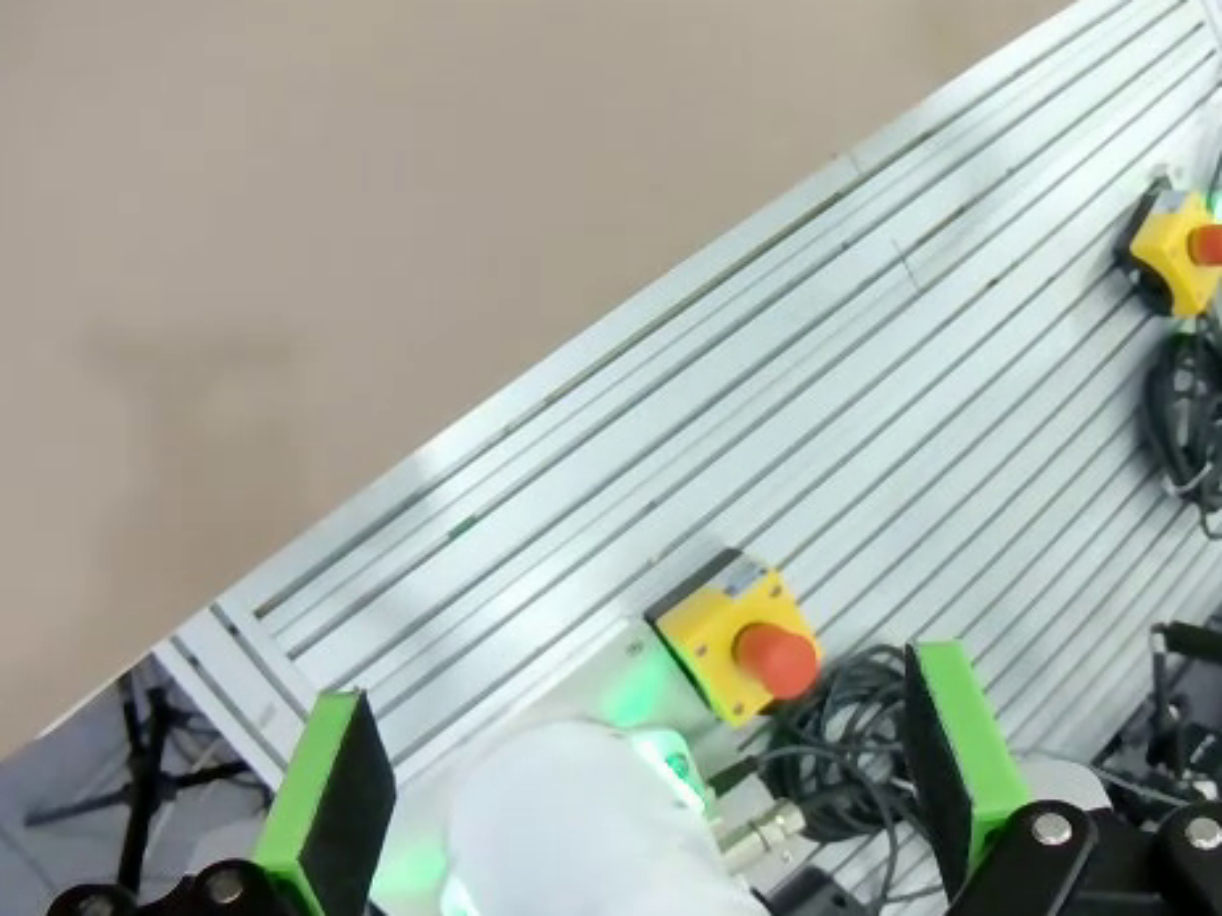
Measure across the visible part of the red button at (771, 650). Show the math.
True size: about 5.0 cm
Opposite edges: (744, 628), (811, 684)
Size in pixels = sqrt((811 - 744)^2 + (684 - 628)^2) = 87 px
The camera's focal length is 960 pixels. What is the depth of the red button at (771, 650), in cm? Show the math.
Distance = focal length * true size / size in pixels = 960 * 5.0 / 87 = 55.2 cm
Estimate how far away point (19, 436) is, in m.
0.324
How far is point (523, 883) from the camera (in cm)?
45.3
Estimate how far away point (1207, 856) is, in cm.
8.2
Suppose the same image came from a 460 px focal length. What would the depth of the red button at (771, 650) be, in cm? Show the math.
Distance = focal length * true size / size in pixels = 460 * 5.0 / 87 = 26.4 cm
